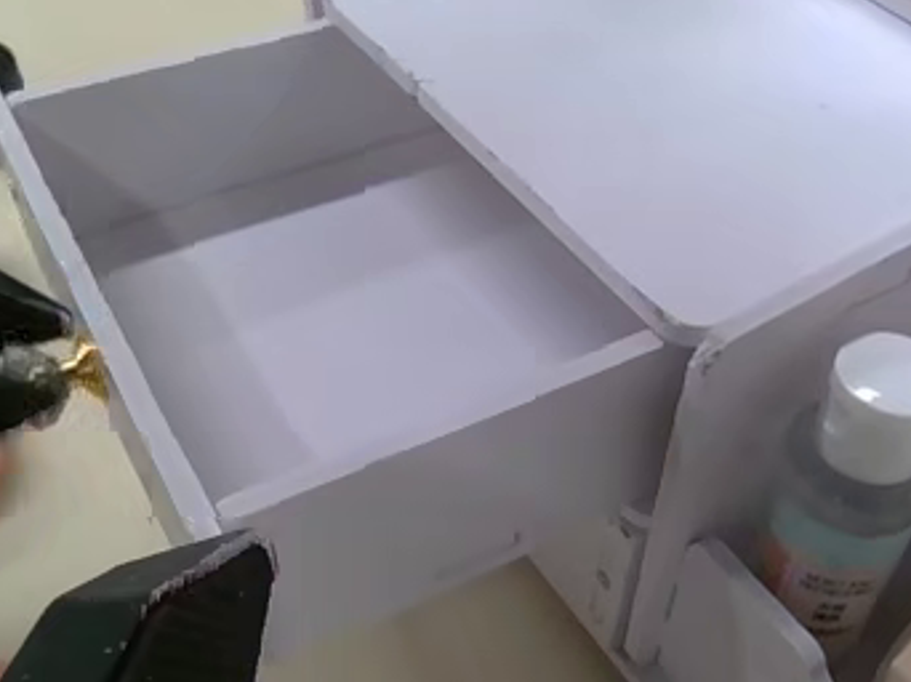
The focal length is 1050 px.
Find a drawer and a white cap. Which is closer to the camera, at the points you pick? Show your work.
Drawer: at (371, 374), depth ≈ 24.2 cm
White cap: at (893, 382), depth ≈ 19.8 cm
Depths: 19.8 < 24.2
Closer: white cap
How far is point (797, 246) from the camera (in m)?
0.210
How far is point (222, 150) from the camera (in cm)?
27.3
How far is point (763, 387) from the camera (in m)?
0.208
